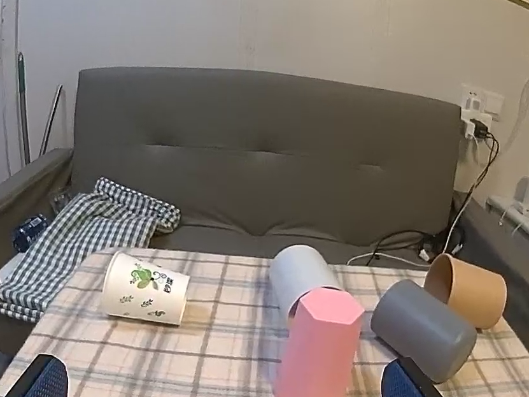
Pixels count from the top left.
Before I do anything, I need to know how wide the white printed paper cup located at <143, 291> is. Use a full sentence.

The real-world width of the white printed paper cup located at <143, 291> is close to 6 cm.

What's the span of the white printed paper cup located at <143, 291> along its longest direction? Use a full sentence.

In real life, the white printed paper cup located at <143, 291> is about 8 cm long.

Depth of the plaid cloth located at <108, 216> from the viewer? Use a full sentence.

Seen from the camera, the plaid cloth located at <108, 216> lies at a depth of 99 cm.

